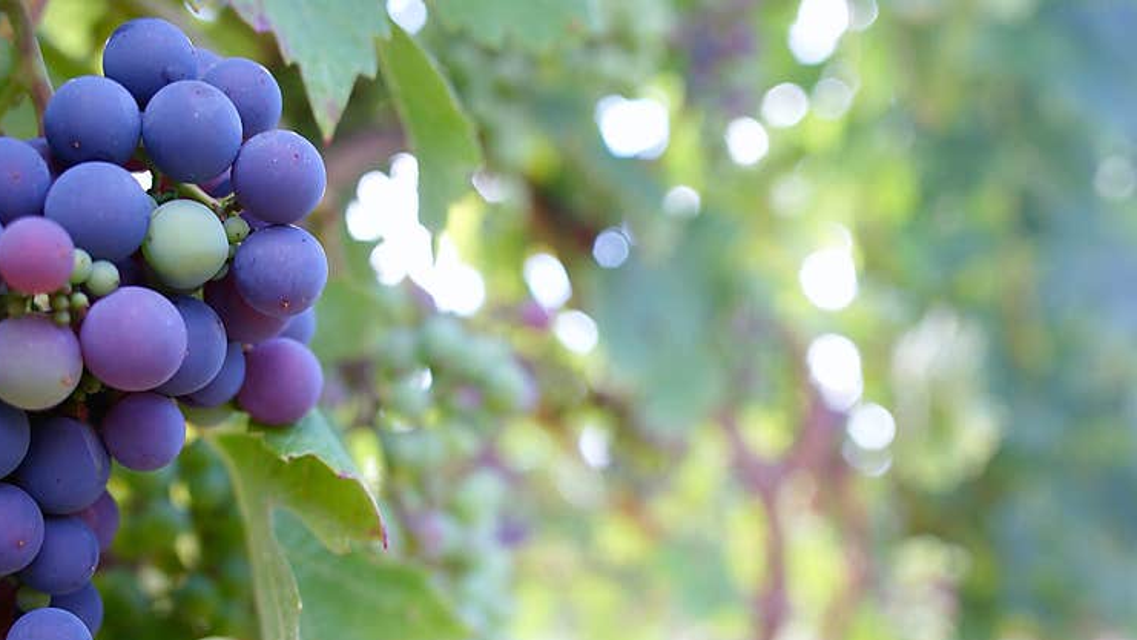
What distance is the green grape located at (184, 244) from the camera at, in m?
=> Roughly 0.271 m
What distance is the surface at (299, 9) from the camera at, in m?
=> Roughly 0.323 m
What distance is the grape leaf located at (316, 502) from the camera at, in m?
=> Roughly 0.314 m
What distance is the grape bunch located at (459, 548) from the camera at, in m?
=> Roughly 0.572 m
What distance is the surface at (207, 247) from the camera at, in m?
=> Roughly 0.272 m
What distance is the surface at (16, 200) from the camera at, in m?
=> Roughly 0.265 m
